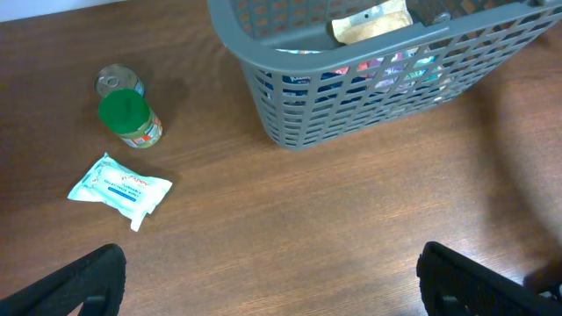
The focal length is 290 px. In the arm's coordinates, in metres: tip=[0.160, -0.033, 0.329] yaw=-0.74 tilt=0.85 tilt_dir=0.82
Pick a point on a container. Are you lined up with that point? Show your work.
Container: at (126, 113)
Spot straight below the gripper: (277, 273)
Error right in the picture ≈ -0.225 m
Error up in the picture ≈ 0.213 m
Picture right, in the arm's axes = (cos(yaw), sin(yaw)) = (cos(-0.74), sin(-0.74)) = (0.738, -0.674)
Picture up, in the arm's axes = (-sin(yaw), cos(yaw)) = (0.674, 0.738)
Move = error right × picture right + error up × picture up = -0.225 × (0.738, -0.674) + 0.213 × (0.674, 0.738) = (-0.022, 0.309) m
Goal = tip + move = (0.160, -0.033) + (-0.022, 0.309) = (0.138, 0.276) m
Distance to move = √((-0.022)² + 0.309²) = 0.310 m
Lined up (within 0.02 m)? 0.310 ≥ 0.02, so no
